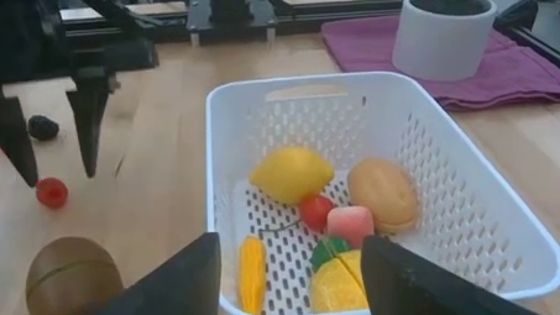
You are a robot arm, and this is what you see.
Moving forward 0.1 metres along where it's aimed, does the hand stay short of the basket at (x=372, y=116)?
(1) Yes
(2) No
1
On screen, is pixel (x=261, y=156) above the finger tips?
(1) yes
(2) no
1
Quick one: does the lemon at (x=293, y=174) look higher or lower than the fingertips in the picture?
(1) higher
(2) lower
1
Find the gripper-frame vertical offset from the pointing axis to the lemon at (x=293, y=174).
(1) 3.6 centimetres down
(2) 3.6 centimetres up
1
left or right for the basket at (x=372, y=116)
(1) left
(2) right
2
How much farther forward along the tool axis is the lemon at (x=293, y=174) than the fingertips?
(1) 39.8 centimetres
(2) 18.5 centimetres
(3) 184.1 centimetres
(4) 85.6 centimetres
2
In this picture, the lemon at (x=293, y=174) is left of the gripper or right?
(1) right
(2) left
1
